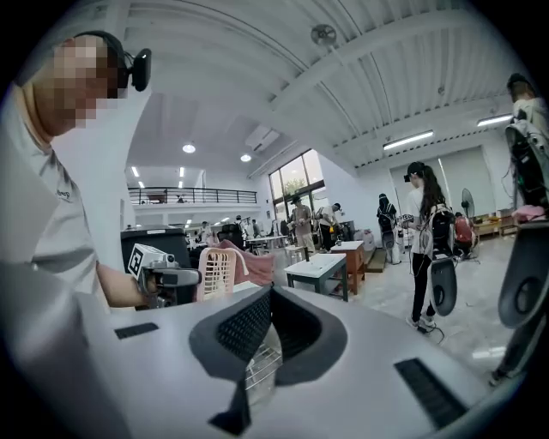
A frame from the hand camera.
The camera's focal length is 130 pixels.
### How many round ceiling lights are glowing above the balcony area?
There are two round lights glowing there.

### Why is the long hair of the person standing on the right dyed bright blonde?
The long hair of the person standing on the right is actually dark, not blonde.

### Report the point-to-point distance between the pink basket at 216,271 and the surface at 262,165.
7.24 m

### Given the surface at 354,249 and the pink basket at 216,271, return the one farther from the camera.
the surface at 354,249

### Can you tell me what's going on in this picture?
A fisheye view shows a large white hall with a sloping ceiling where several people, some wearing headgear and backpack-like equipment, stand among tables and stools, with a person in a light shirt close by on the left.

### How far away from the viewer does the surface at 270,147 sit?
6.27 m

